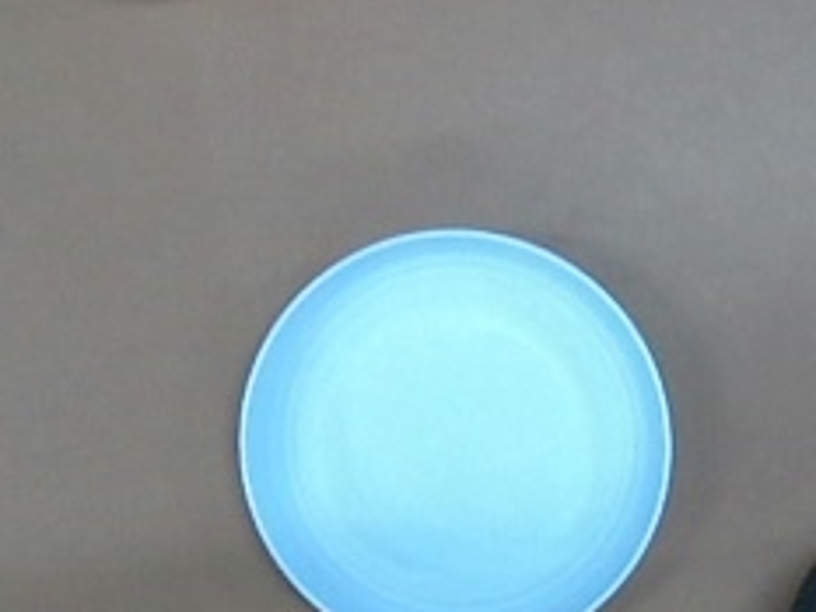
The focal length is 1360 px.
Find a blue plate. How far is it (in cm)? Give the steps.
Location: (453, 417)
Opposite edges: (243, 445), (670, 445)
Span in pixels = 670 - 243 = 427 px
Actual span ≈ 19.8 cm
Depth = focal length × actual span / span in pixels = 1360 × 19.8 / 427 = 63.1 cm
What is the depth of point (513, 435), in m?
0.646
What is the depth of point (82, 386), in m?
0.646
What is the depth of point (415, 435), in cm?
64.6
